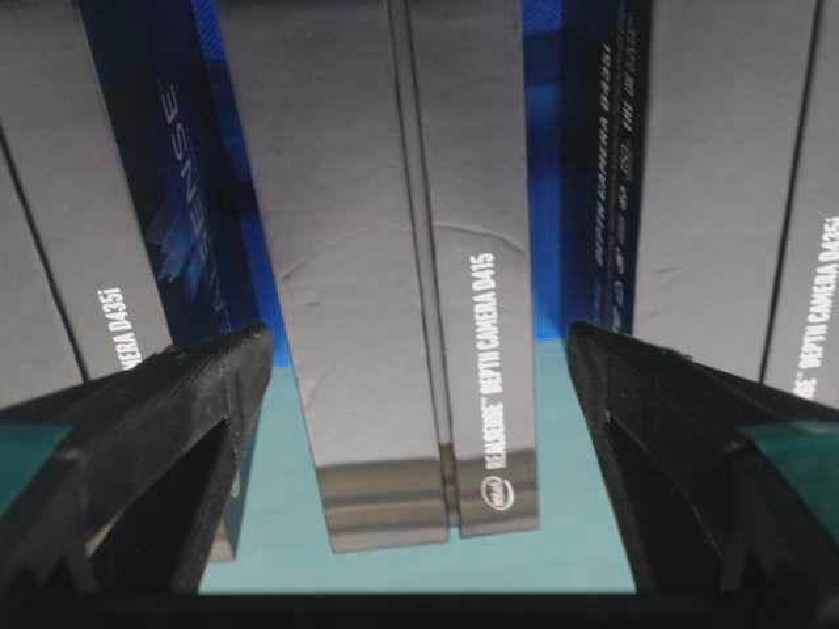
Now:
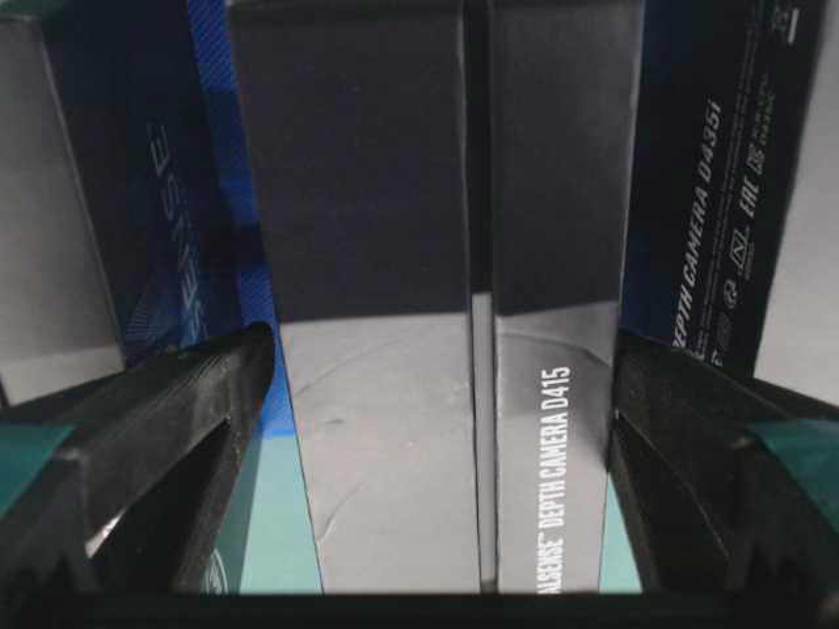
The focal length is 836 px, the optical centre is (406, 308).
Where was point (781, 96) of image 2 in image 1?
[640, 32]
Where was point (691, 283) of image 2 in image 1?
[603, 198]
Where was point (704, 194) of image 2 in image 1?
[605, 121]
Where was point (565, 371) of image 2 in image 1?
[489, 257]
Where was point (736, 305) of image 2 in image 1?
[626, 207]
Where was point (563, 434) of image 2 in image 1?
[492, 311]
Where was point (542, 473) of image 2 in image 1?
[479, 345]
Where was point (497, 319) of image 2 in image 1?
[432, 214]
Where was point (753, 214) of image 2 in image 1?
[631, 128]
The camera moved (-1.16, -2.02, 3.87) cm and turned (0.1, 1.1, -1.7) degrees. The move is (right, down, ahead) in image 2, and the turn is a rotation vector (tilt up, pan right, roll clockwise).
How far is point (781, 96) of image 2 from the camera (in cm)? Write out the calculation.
Same point in image 1: (640, 32)
Lens distortion: small
Corrected for the turn = (640, 32) rotated by (-0.1, -1.1, 1.7) degrees = (631, 42)
Parallax in x = 631 - 781 = -150 px
Pixels from centre = 631 - 406 = 225 px
Depth = (focal length * move right - pixels from centre * move ahead) / parallax = (836 * (-1.16) - 225 * 3.87) / (-150) = (-969.76 - 870.75) / (-150) = -1840.51 / (-150) = 12.3 cm
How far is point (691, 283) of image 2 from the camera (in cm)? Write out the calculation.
Same point in image 1: (603, 198)
Lens distortion: small
Corrected for the turn = (603, 198) rotated by (-0.1, -1.1, 1.7) degrees = (589, 206)
Parallax in x = 589 - 691 = -102 px
Pixels from centre = 589 - 406 = 183 px
Depth = (focal length * move right - pixels from centre * move ahead) / parallax = (836 * (-1.16) - 183 * 3.87) / (-102) = (-969.76 - 708.21) / (-102) = -1677.97 / (-102) = 16.5 cm
